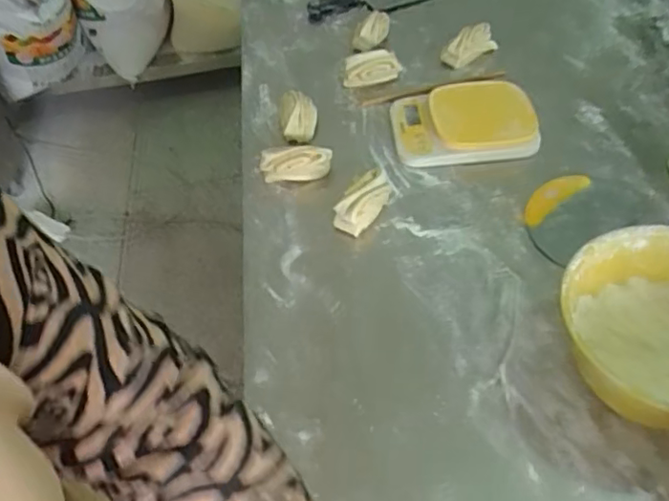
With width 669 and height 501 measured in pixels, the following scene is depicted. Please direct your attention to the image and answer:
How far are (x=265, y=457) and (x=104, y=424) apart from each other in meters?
0.095

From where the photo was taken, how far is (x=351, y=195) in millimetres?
739

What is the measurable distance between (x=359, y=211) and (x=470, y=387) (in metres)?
0.249

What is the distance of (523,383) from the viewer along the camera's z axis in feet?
1.978

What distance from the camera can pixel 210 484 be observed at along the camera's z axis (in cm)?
31.5

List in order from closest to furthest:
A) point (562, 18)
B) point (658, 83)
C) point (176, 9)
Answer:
point (658, 83), point (562, 18), point (176, 9)

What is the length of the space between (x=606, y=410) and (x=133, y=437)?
46.4 centimetres

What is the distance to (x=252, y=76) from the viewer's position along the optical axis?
992mm

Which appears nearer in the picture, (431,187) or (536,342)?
(536,342)

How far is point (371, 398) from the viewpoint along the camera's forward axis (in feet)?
1.983

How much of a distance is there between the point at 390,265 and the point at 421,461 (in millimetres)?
240

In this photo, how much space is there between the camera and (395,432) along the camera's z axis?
57.8 cm

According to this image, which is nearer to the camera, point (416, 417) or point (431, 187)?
point (416, 417)

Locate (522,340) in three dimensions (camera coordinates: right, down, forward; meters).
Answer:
(0.200, 0.096, 0.638)

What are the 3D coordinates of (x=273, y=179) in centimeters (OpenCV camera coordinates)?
(-8.4, -9.8, 82.9)

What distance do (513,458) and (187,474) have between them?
35.3cm

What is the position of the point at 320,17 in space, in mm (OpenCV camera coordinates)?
(-26, -433, 1116)

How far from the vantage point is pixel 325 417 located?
0.601 metres

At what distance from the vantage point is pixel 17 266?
23.5 cm

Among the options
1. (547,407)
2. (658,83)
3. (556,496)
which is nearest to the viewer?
(556,496)

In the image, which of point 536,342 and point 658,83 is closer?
point 536,342

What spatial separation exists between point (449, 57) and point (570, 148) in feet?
0.841

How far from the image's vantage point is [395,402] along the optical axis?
59.7 cm
